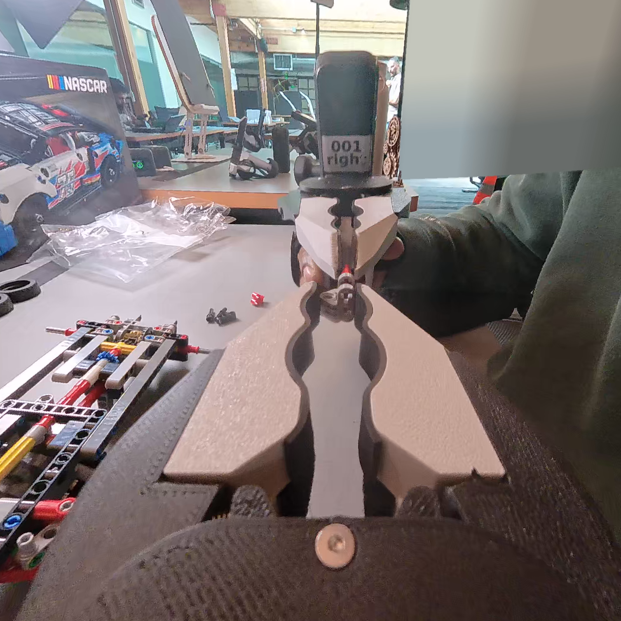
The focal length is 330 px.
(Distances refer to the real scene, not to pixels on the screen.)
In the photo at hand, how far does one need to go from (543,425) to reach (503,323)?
17.6cm

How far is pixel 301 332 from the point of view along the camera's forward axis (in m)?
0.103

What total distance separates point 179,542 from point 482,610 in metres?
0.044

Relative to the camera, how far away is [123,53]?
14.851ft

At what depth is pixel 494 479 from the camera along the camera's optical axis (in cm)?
6.0

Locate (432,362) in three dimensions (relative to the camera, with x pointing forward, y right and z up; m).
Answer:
(0.089, 0.034, -0.014)

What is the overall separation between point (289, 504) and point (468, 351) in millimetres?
232

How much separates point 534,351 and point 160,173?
38.17 inches

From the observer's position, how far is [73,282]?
0.483m

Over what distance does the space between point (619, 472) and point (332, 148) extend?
284 mm

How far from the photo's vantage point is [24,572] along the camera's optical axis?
0.491 ft

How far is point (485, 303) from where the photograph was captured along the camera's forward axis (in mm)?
377

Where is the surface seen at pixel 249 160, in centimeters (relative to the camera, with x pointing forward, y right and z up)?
(84.1, -14.1, 36.7)

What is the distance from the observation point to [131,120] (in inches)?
152.16

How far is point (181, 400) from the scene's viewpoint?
3.22 inches

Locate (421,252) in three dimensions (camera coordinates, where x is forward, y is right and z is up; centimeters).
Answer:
(33.6, 11.7, 5.9)

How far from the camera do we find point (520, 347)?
0.825ft

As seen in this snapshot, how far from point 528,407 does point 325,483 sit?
0.163 m
